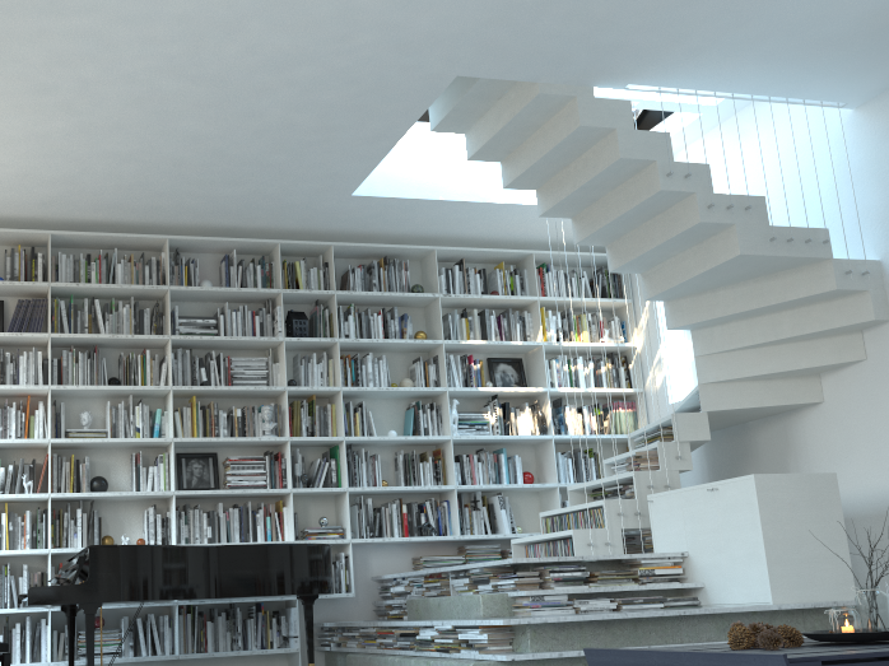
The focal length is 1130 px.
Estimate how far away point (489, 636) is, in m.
5.613
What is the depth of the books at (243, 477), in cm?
812.8
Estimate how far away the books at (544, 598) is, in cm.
616.1
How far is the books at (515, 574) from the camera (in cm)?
639.8
